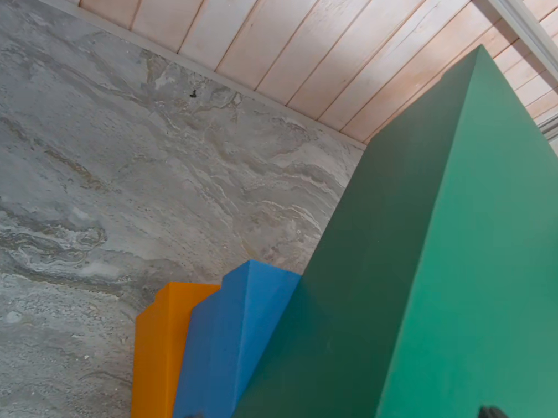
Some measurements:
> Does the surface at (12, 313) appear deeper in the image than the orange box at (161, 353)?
Yes
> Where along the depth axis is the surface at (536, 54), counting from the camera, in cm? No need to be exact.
It's 60 centimeters away.
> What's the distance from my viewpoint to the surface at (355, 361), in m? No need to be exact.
Estimated at 0.14 meters.
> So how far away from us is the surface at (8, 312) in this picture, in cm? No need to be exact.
It's about 39 centimeters away.
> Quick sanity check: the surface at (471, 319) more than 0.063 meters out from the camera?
Yes
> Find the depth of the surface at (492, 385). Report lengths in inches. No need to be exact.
The depth is 6 inches.
